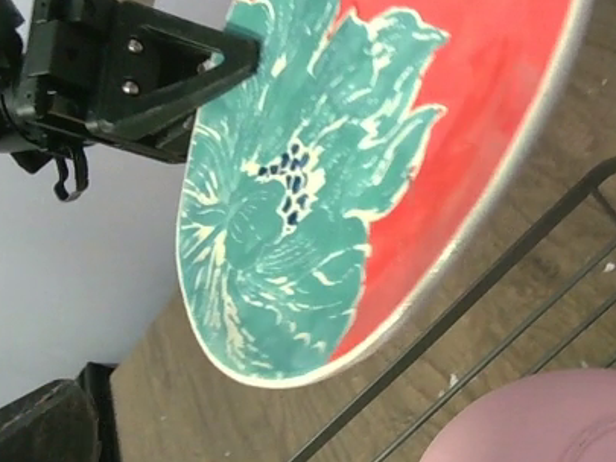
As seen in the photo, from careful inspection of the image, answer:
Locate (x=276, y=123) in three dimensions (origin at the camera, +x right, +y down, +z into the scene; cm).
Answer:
(-1.3, -4.5, 24.9)

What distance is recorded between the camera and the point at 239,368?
0.182m

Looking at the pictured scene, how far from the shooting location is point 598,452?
0.184 meters

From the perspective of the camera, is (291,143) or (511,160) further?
(291,143)

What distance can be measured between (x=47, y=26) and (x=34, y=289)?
0.500m

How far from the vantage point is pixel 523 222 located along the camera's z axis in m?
0.386

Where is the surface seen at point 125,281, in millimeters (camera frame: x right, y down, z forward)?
(-221, 61, 749)

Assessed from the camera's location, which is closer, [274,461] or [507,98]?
[507,98]

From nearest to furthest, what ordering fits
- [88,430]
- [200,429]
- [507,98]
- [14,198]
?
1. [88,430]
2. [507,98]
3. [200,429]
4. [14,198]

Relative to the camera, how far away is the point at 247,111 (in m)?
0.270

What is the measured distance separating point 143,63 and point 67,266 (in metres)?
0.479

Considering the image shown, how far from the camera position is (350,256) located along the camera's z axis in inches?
6.74

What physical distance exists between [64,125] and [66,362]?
1.847 ft

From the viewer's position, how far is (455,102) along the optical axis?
148mm

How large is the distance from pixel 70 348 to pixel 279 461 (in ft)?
1.363

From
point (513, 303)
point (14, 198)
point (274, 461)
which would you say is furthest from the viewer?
point (14, 198)

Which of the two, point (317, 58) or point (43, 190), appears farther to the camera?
point (43, 190)

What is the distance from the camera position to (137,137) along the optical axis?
302mm

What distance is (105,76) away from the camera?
0.293 meters

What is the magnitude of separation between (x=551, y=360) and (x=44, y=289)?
58.8 cm

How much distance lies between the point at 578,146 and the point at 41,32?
0.320 metres

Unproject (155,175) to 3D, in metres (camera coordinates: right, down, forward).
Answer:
(-0.171, -0.064, 0.689)

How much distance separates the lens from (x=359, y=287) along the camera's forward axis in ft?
0.515
